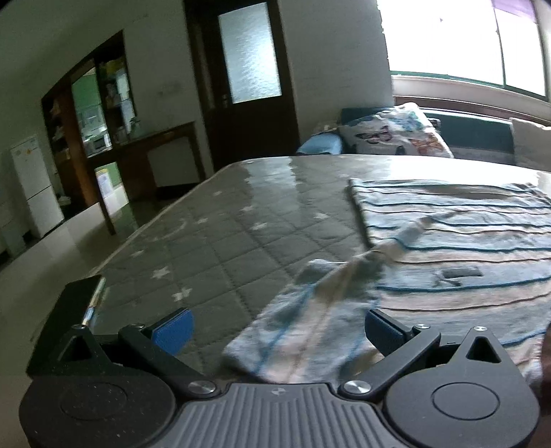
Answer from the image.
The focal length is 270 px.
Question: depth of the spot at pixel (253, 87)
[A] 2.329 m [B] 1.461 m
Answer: A

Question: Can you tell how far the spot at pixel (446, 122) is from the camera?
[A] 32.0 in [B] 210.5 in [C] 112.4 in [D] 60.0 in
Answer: D

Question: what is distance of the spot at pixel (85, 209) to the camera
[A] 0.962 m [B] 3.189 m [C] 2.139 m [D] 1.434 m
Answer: B

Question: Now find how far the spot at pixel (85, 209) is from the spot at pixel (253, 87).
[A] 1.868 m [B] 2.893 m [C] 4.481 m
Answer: B

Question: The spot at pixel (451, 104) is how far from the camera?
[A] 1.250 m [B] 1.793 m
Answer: B

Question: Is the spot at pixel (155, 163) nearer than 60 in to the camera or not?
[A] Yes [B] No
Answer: B

